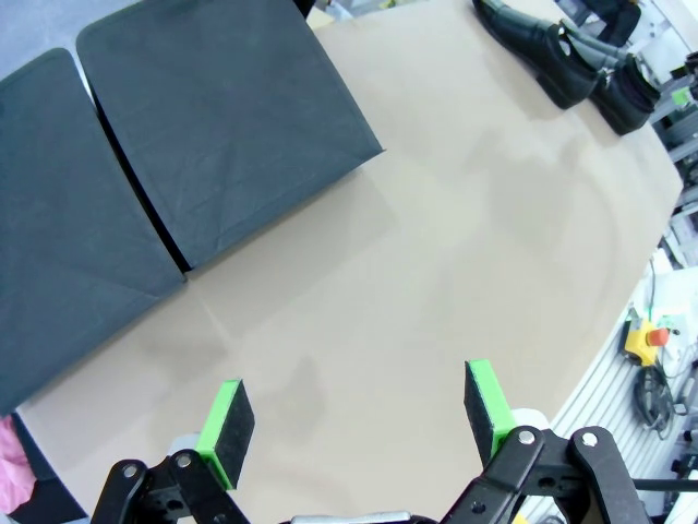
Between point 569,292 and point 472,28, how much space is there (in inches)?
17.97

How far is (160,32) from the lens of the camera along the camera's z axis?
284 mm

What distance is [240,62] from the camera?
0.318m

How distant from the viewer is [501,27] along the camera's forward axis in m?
0.556

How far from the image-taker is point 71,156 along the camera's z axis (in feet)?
0.829

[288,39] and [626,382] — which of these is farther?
[626,382]

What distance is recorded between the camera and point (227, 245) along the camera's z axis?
0.317 meters

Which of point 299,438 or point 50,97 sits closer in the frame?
point 50,97

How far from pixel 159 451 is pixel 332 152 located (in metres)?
0.324

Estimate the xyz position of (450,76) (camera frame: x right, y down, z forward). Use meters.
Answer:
(0.144, -0.278, 0.519)

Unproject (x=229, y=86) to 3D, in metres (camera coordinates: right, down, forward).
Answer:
(-0.108, -0.161, 0.315)

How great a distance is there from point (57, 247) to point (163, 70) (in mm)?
173

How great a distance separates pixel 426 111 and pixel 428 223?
159mm

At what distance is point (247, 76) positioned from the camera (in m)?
0.321

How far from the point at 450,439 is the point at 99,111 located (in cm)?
47.0

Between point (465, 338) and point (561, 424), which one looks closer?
point (465, 338)

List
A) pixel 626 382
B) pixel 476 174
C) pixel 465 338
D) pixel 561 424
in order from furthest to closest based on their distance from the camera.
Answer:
pixel 626 382, pixel 561 424, pixel 476 174, pixel 465 338

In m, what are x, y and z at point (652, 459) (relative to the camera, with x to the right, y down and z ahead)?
(0.719, 0.455, 0.670)

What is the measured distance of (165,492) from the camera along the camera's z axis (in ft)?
0.282

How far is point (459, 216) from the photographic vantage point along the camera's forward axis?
1.519ft

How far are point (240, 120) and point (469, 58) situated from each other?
16.16 inches

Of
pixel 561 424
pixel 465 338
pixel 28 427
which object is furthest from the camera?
pixel 561 424

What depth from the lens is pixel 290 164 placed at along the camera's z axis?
340mm
